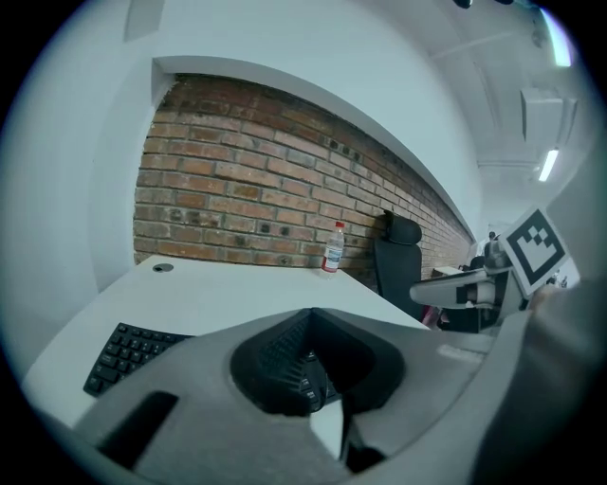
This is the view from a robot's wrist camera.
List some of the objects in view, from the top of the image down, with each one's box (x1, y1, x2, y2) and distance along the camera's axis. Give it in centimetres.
black office chair: [374, 210, 423, 321]; 64.0 cm
clear plastic bottle: [322, 222, 344, 276]; 51.7 cm

